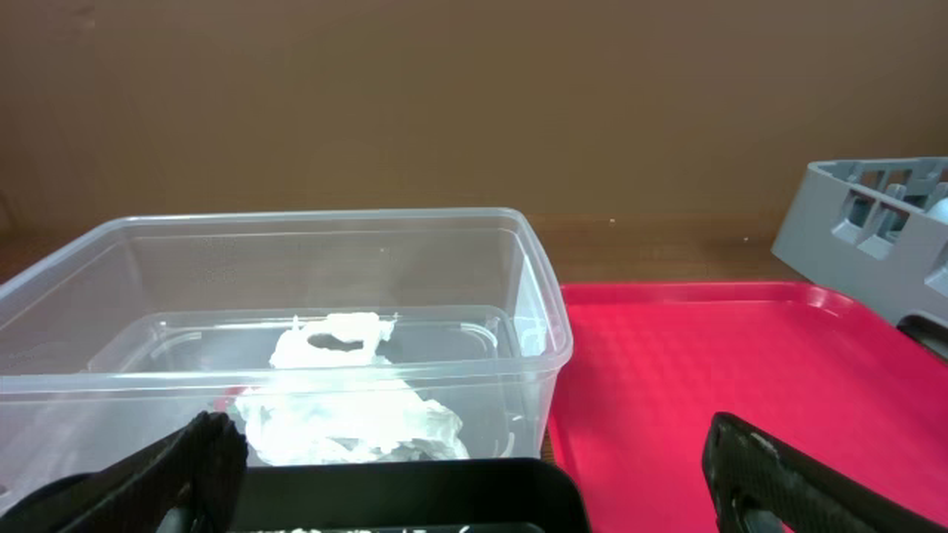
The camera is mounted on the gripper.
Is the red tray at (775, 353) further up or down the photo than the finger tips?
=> In the photo, the red tray at (775, 353) appears further up.
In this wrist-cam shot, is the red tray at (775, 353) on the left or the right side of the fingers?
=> My answer: right.
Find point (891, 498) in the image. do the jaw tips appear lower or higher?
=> In the image, the jaw tips appear higher than point (891, 498).
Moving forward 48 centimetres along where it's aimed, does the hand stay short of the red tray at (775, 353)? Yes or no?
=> No
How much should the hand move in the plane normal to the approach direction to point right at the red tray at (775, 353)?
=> You'd move 24.0 centimetres to the right and 15.6 centimetres down.
